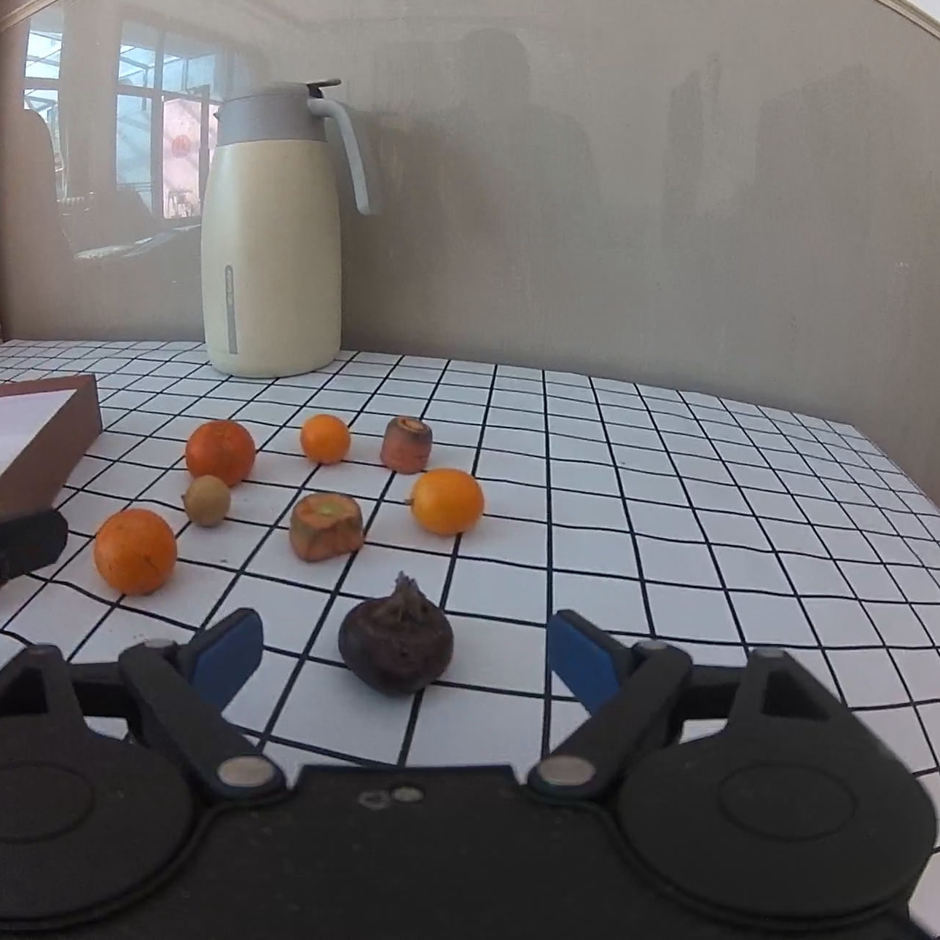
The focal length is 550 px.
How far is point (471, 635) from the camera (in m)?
0.22
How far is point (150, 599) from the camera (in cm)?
22.5
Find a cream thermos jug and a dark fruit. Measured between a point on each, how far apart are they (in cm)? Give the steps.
Cream thermos jug: pixel (269, 201), depth ≈ 40.1 cm
Dark fruit: pixel (395, 642), depth ≈ 18.3 cm
Gap across the image ≈ 31.3 cm
Depth gap = 40.1 − 18.3 = 21.8 cm
Straight-line distance = √(gap across the image² + depth gap²) = √(31.3² + 21.8²) = 38.1 cm
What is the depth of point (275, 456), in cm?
34.9
